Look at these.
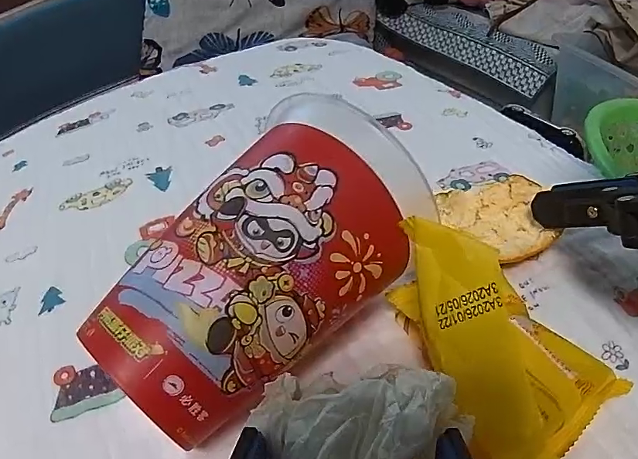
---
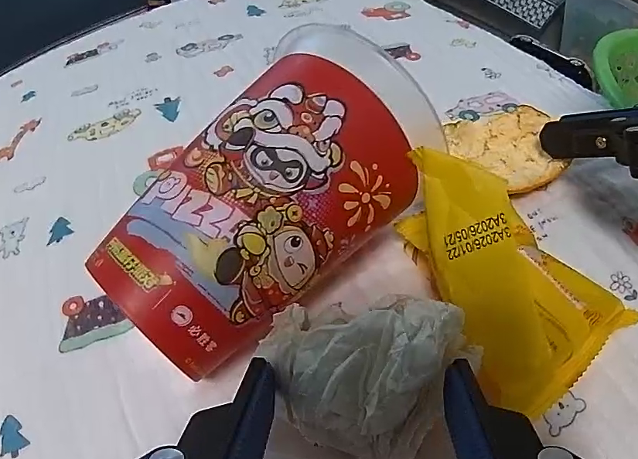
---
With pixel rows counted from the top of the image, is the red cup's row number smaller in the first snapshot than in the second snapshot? No.
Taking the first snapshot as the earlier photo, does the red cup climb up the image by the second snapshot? Yes.
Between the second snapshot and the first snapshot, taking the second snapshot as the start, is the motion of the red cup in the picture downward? Yes.
